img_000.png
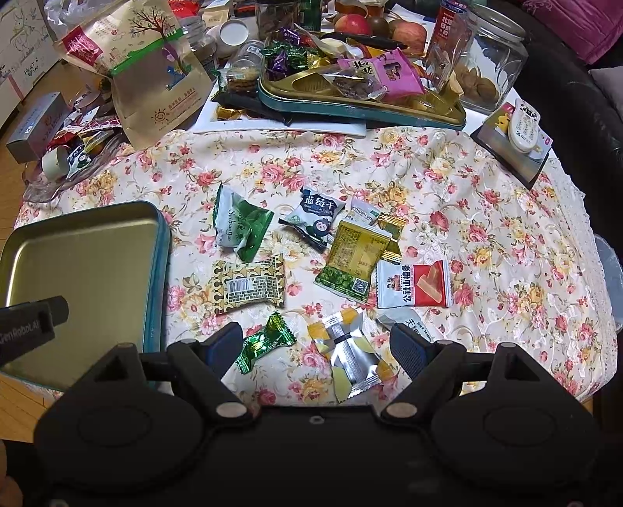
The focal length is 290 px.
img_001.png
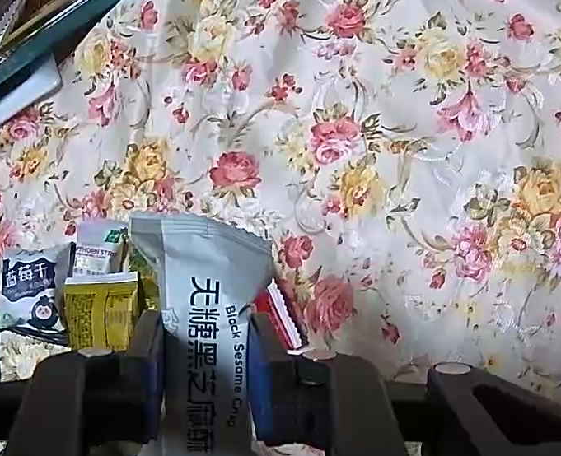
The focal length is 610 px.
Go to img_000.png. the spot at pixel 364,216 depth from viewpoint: 28.9 cm
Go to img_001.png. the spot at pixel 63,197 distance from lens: 36.2 cm
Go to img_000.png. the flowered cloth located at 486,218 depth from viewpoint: 31.6 cm
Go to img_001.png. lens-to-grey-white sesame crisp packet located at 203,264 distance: 12.8 cm
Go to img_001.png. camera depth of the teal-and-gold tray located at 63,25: 35.1 cm
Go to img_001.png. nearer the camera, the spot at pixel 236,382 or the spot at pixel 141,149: The spot at pixel 236,382
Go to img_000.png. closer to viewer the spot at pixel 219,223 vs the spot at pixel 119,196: The spot at pixel 219,223
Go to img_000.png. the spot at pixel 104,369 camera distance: 6.5 cm
